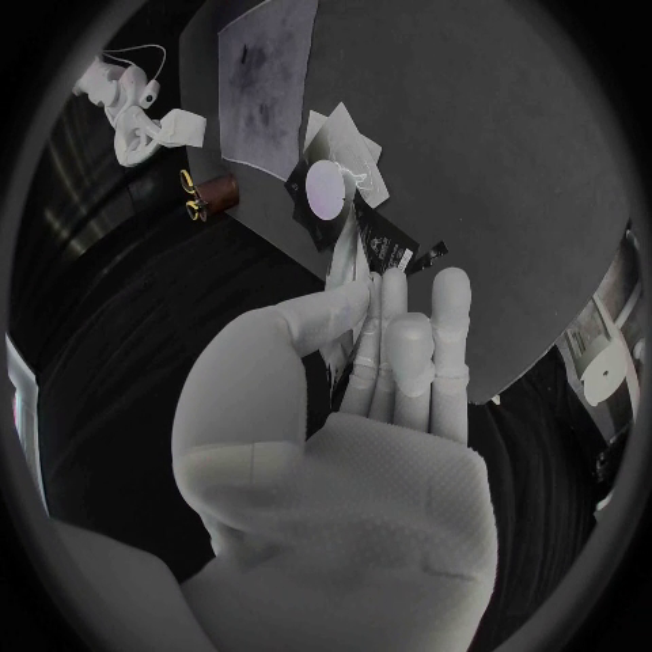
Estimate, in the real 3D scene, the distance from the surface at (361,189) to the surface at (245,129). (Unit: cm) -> 31.0 cm
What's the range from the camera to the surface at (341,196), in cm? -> 26.3 cm
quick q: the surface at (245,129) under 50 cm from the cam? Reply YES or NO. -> YES
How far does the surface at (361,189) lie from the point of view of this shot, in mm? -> 238 mm
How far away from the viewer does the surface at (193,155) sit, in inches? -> 18.9 in
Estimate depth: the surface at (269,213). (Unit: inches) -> 15.4 in
